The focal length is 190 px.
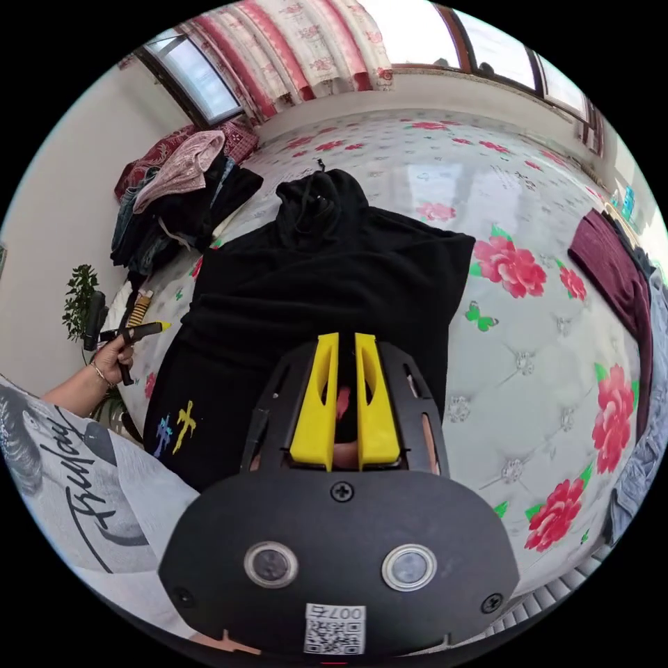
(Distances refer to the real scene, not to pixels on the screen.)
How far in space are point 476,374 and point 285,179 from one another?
33.33 inches

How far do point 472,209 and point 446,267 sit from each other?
0.25 meters

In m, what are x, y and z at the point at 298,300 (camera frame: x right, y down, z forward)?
(-0.052, -0.058, 0.271)

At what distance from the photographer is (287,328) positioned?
265 mm

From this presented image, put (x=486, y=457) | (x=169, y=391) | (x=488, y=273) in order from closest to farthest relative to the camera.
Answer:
(x=486, y=457), (x=488, y=273), (x=169, y=391)

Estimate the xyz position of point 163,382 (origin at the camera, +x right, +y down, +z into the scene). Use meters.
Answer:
(-0.421, 0.100, 0.360)

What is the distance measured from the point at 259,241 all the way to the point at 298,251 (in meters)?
0.15

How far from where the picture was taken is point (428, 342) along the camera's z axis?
208mm

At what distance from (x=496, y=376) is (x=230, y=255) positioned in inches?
21.82

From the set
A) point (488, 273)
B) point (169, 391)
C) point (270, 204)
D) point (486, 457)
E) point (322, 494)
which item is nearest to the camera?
point (322, 494)

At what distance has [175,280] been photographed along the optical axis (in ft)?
1.86

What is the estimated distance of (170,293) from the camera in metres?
0.54

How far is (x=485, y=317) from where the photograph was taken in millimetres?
225

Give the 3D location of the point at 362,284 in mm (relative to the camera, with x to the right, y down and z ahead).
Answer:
(35, -72, 239)

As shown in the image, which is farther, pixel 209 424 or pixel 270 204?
pixel 270 204

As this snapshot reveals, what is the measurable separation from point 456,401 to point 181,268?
2.977 ft

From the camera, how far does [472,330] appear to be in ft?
0.74

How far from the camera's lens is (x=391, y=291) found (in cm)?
22.5

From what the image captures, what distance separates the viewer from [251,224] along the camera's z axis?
0.51 m

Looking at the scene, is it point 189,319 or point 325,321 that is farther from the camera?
point 189,319

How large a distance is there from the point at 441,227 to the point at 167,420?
699mm

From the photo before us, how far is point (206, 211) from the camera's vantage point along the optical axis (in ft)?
1.52

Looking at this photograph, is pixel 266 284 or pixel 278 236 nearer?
pixel 266 284
